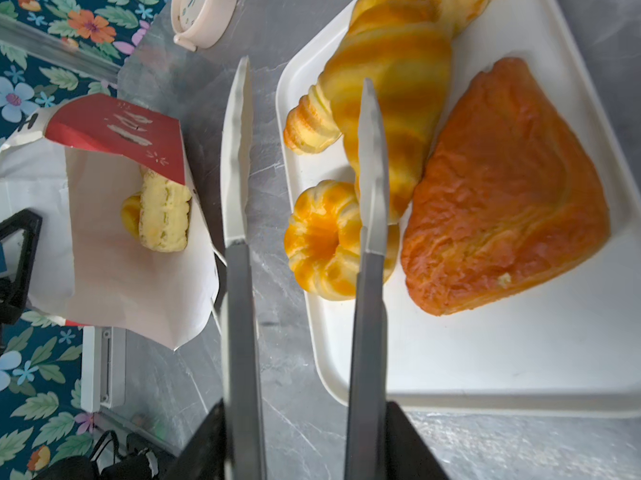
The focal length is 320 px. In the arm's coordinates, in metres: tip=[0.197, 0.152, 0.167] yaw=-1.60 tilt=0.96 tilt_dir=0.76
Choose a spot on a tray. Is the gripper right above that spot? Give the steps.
Tray: at (519, 364)
Where the gripper would land: (300, 418)
Gap right in the picture ≈ 0.023 m
Gap up in the picture ≈ -0.006 m (measured parallel to the ground, though from here the point appears above the landing spot)
Picture right, in the arm's axes = (cos(yaw), sin(yaw)) = (cos(-1.60), sin(-1.60)) = (-0.029, -1.000)
Picture up, in the arm's axes = (-sin(yaw), cos(yaw)) = (1.000, -0.029)
Move = gap right · picture right + gap up · picture up = 0.023 · (-0.029, -1.000) + (-0.006) · (1.000, -0.029) = (-0.007, -0.023) m
Target = tip + move = (0.197, 0.152) + (-0.007, -0.023) = (0.190, 0.129) m
Length of the move = √((-0.007)² + (-0.023)²) = 0.024 m
Lined up (within 0.02 m)? 0.024 ≥ 0.02, so no
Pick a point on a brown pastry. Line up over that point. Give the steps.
Brown pastry: at (502, 191)
Where the gripper would land: (300, 418)
Gap right in the picture ≈ 0.034 m
Gap up in the picture ≈ 0.079 m
Picture right, in the arm's axes = (cos(yaw), sin(yaw)) = (cos(-1.60), sin(-1.60)) = (-0.029, -1.000)
Picture up, in the arm's axes = (-sin(yaw), cos(yaw)) = (1.000, -0.029)
Move = gap right · picture right + gap up · picture up = 0.034 · (-0.029, -1.000) + 0.079 · (1.000, -0.029) = (0.078, -0.036) m
Target = tip + move = (0.197, 0.152) + (0.078, -0.036) = (0.275, 0.116) m
Length of the move = √(0.078² + (-0.036)²) = 0.086 m
Lined up to begin with (within 0.02 m)? 0.086 ≥ 0.02, so no
